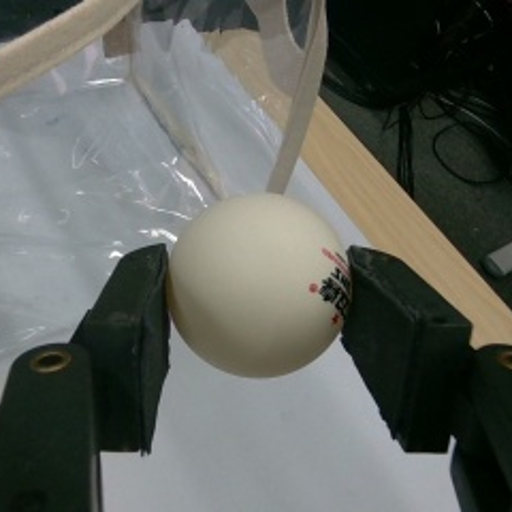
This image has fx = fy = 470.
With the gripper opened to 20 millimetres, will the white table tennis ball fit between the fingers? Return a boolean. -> False
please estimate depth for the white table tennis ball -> I'd estimate 80 millimetres.
